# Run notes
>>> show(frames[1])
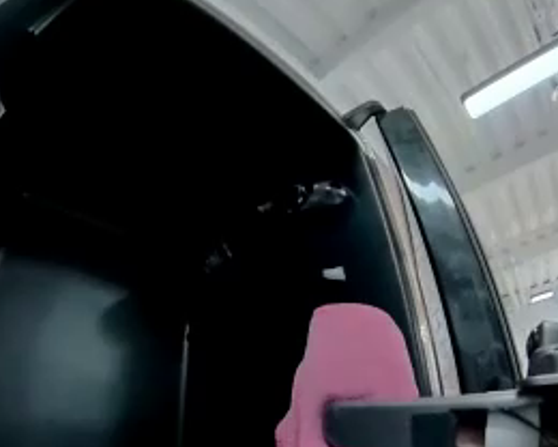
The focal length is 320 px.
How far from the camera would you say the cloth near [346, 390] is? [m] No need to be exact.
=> 0.17
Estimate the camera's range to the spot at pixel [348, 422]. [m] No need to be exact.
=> 0.14
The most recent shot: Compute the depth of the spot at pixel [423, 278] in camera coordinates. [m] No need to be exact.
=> 0.28
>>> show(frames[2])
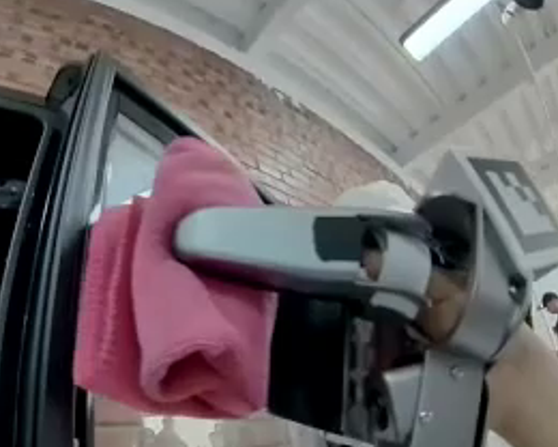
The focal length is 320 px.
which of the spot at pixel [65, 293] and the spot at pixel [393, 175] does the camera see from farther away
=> spot at pixel [393, 175]
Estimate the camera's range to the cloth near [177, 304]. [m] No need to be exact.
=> 0.11
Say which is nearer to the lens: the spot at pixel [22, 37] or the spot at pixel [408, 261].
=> spot at pixel [408, 261]
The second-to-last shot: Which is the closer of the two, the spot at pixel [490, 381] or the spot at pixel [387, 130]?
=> spot at pixel [490, 381]
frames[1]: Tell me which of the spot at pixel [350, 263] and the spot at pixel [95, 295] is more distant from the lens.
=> spot at pixel [95, 295]
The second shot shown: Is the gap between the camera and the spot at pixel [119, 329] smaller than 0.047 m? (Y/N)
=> N
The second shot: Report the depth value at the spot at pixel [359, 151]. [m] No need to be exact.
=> 2.28
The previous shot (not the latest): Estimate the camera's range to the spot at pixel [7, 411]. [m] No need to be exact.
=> 0.22
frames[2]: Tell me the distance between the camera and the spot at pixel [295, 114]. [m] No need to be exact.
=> 1.82
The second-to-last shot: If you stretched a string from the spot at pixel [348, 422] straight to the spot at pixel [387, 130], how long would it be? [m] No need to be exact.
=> 0.33
